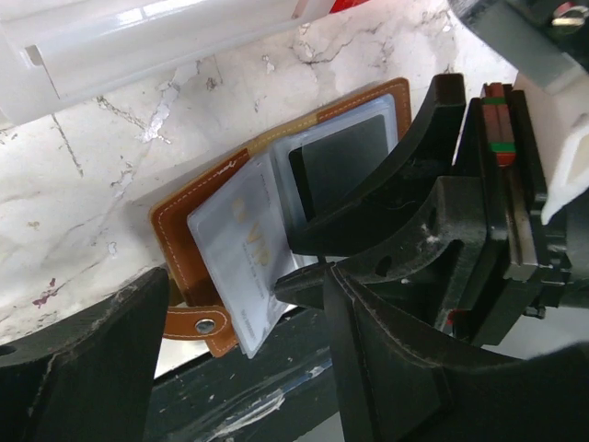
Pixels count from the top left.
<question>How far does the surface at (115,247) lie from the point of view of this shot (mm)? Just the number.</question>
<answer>175</answer>
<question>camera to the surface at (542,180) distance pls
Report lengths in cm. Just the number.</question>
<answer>12.0</answer>
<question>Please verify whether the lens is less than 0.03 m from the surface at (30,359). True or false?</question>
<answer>false</answer>
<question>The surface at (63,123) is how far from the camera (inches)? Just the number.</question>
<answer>5.7</answer>
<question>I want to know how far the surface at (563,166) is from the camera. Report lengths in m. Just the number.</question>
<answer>0.112</answer>
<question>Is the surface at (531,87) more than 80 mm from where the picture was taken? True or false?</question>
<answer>true</answer>
